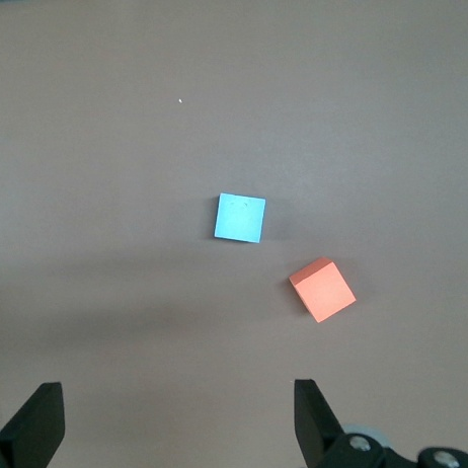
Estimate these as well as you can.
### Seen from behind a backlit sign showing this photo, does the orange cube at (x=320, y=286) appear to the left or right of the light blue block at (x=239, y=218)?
left

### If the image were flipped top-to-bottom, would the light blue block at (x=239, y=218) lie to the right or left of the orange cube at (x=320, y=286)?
left

